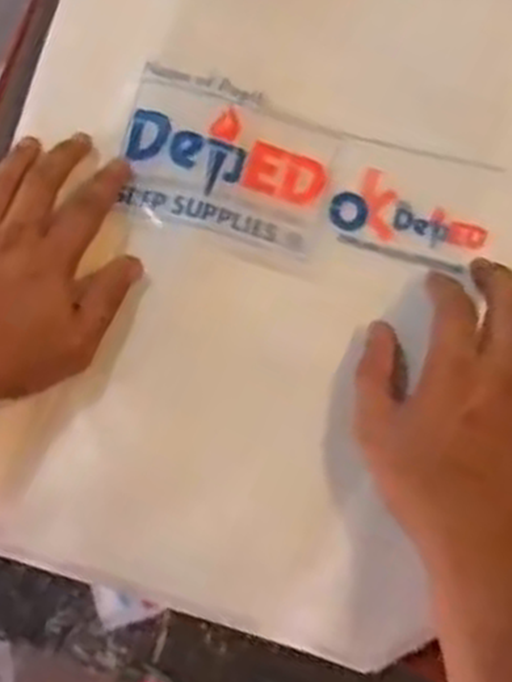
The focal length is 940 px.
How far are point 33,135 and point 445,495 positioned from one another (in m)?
0.318

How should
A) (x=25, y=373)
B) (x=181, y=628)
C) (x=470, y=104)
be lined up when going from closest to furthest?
1. (x=25, y=373)
2. (x=470, y=104)
3. (x=181, y=628)

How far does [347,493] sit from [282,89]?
0.833 ft

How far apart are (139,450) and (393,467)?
14.1 cm

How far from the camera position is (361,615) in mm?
525

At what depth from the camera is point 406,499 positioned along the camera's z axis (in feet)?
1.676

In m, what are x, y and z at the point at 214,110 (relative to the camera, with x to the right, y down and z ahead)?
(-0.026, -0.143, 0.577)

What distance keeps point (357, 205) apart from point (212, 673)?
96.8cm

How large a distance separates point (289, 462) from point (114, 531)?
4.24 inches

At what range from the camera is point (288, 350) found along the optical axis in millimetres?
556

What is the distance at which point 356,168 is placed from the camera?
1.930 feet

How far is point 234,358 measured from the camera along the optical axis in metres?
0.553

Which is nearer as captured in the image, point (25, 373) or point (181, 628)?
point (25, 373)

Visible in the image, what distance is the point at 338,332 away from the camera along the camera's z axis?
1.829ft

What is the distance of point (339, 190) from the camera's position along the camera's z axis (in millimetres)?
580

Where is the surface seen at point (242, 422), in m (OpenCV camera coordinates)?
(-0.009, 0.048, 0.551)

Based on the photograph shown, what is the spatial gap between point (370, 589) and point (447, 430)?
0.098 meters

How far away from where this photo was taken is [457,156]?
59.3cm

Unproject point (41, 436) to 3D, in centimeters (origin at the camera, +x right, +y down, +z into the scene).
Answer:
(-12.4, 5.5, 53.1)

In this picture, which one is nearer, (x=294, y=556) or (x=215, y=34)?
(x=294, y=556)

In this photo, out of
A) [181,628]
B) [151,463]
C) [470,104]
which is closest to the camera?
[151,463]

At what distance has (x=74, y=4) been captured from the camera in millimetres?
586

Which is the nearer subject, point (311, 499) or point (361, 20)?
point (311, 499)
